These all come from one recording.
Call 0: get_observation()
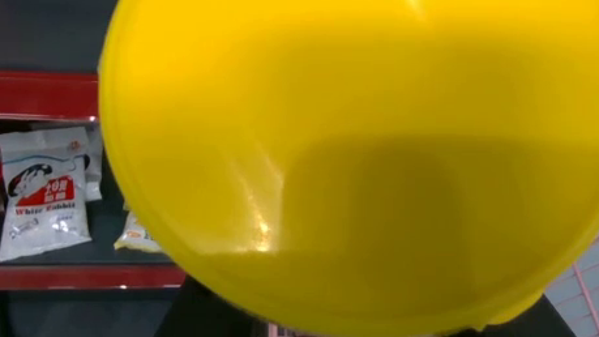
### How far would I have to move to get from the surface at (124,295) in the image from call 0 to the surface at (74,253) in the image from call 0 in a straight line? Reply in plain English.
The distance from the surface at (124,295) in the image from call 0 to the surface at (74,253) in the image from call 0 is 38.8cm.

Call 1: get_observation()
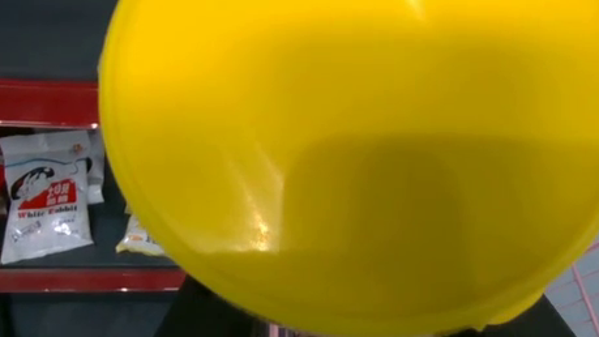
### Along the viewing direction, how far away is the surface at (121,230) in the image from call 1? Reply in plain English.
Seen from the camera, the surface at (121,230) in the image from call 1 lies at a depth of 71.6cm.

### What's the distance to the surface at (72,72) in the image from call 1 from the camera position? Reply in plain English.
The distance between the lens and the surface at (72,72) in the image from call 1 is 34.7cm.

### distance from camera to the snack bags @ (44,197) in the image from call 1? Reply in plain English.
The camera is separated from the snack bags @ (44,197) in the image from call 1 by 69.9cm.

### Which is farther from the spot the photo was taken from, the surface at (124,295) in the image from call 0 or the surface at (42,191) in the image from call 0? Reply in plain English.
When the surface at (124,295) in the image from call 0 and the surface at (42,191) in the image from call 0 are compared by camera distance, the farther is the surface at (124,295) in the image from call 0.

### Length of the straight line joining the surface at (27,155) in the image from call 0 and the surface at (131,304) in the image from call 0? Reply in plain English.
The distance from the surface at (27,155) in the image from call 0 to the surface at (131,304) in the image from call 0 is 45.9cm.

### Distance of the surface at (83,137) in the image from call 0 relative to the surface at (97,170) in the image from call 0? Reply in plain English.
Measured in 3D, the distance from the surface at (97,170) in the image from call 0 to the surface at (83,137) in the image from call 0 is 6.2cm.

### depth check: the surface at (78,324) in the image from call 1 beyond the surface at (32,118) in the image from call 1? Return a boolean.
true

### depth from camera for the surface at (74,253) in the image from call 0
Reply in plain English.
Along the camera's viewing axis, the surface at (74,253) in the image from call 0 is 68.7cm out.

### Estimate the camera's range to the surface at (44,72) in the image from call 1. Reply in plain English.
From the lens, the surface at (44,72) in the image from call 1 is about 34.5cm away.

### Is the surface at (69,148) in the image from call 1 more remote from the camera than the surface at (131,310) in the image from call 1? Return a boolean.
false

